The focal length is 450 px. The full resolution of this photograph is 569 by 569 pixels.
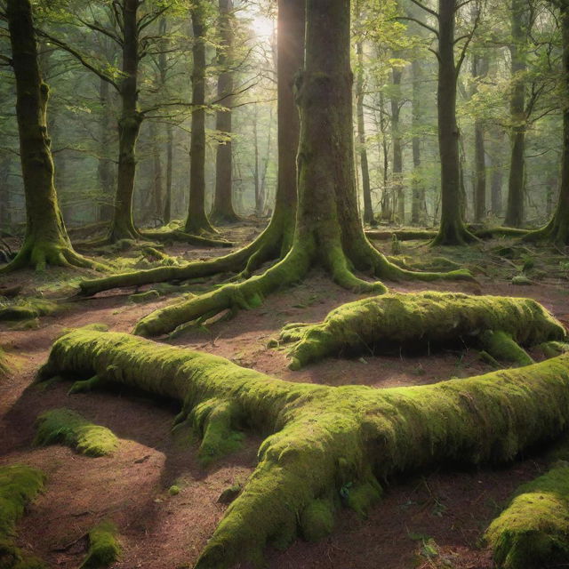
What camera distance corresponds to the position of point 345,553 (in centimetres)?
255

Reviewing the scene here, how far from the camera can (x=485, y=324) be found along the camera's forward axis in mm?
5500

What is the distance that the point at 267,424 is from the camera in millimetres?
3711

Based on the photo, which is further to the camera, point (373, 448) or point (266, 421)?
point (266, 421)

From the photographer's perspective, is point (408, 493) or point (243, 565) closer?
point (243, 565)

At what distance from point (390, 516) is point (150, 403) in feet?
10.5

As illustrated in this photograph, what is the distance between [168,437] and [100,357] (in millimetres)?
1877

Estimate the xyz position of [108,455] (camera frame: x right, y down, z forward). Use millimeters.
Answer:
(-1581, 1541, 4035)

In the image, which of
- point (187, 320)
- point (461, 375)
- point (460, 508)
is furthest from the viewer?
point (187, 320)

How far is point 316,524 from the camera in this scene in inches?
105

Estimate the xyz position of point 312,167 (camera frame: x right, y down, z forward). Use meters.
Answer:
(0.53, -2.19, 8.41)

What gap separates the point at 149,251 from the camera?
566 inches

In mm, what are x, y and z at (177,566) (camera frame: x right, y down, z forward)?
(-621, 1637, 2600)

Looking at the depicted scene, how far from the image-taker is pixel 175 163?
1550 inches

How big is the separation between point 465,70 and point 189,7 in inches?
1020

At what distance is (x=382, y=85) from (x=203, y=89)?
11.1m

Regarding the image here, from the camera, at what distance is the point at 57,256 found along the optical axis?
1113 centimetres

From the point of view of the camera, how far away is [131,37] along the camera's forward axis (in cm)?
1552

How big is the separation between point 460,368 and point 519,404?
62.1 inches

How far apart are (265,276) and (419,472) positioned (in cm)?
526

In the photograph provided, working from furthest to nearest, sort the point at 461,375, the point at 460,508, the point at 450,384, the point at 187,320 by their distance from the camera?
the point at 187,320 > the point at 461,375 > the point at 450,384 > the point at 460,508

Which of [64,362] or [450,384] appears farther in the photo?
[64,362]

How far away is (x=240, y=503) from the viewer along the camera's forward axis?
8.66 feet
